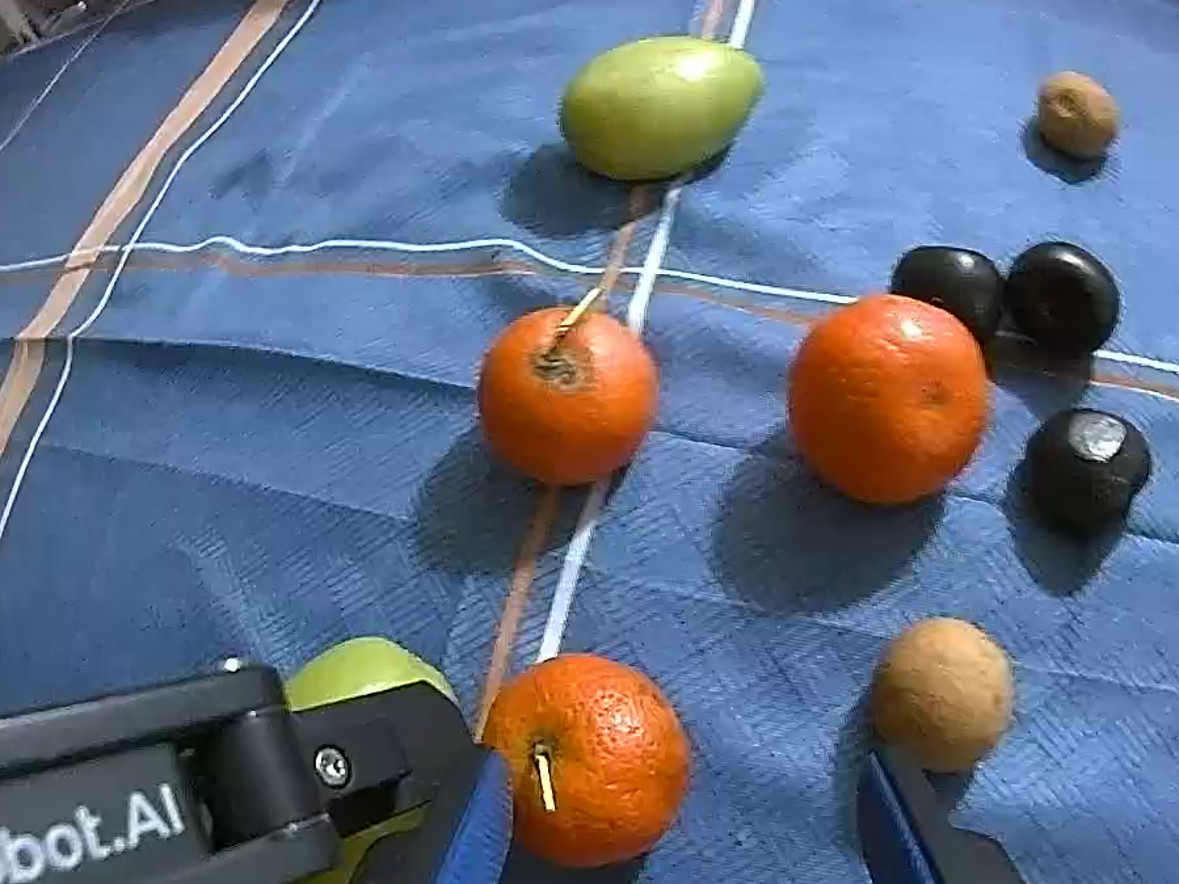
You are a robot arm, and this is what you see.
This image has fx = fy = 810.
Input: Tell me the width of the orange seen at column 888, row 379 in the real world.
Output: 3.7 cm
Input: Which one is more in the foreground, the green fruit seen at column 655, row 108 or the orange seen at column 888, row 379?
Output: the orange
